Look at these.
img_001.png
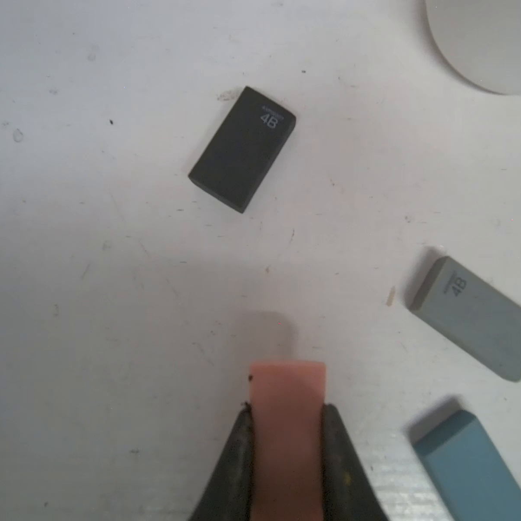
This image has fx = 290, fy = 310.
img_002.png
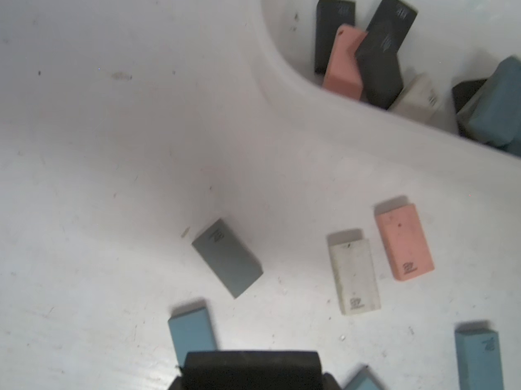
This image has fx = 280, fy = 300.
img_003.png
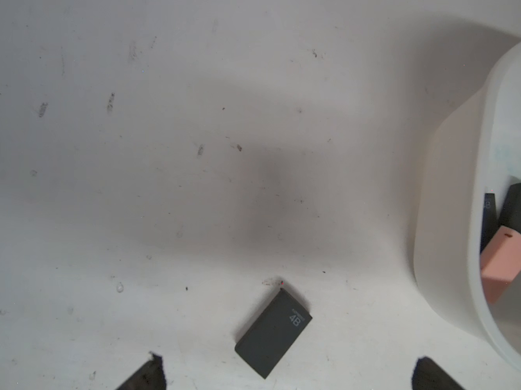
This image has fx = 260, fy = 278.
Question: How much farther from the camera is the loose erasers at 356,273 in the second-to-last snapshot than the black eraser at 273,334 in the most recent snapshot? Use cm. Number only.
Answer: 2.5

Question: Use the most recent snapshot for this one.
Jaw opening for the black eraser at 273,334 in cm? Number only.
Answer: 2.7

